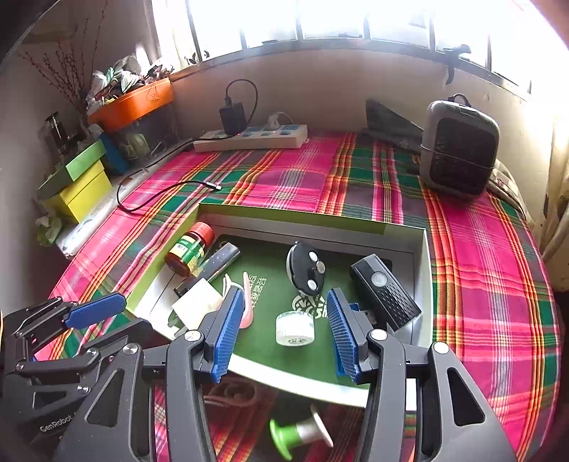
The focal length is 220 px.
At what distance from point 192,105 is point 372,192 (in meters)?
0.538

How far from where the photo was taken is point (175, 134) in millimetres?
556

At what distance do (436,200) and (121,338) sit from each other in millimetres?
362

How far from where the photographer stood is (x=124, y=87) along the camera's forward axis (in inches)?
13.46

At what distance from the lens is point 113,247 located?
27.1 centimetres

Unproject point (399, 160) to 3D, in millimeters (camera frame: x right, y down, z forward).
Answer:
(204, -137, 327)

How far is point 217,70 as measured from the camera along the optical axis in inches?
16.19

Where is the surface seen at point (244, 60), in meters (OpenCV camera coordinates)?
(-0.091, -0.416, 0.381)

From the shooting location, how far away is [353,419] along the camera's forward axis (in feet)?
0.353

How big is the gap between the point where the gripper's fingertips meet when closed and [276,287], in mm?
63

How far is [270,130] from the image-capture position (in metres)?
0.411

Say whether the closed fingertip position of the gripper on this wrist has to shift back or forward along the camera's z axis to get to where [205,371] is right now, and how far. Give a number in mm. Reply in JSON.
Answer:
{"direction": "back", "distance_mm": 66}

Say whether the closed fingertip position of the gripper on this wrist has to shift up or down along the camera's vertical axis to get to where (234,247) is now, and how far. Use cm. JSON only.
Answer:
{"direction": "up", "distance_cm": 2.8}

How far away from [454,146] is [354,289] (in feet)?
0.756

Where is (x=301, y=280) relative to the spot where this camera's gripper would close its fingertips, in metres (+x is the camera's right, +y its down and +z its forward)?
(0.013, -0.004, 0.039)

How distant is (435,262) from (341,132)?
355mm

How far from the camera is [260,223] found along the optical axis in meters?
0.228

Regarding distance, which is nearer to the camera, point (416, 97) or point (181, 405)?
point (181, 405)

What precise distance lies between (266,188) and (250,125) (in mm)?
293

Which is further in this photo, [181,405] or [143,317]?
[143,317]

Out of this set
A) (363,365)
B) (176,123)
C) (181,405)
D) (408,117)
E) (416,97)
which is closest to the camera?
(181,405)

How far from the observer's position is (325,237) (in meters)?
0.211

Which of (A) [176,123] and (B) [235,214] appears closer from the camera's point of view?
(B) [235,214]

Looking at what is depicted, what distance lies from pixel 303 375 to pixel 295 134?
383mm

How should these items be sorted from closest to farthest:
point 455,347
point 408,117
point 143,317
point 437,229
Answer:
point 455,347 < point 143,317 < point 437,229 < point 408,117

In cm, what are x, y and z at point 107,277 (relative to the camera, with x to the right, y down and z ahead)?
(-24.3, 5.4, 22.9)

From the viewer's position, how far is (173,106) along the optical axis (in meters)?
0.499
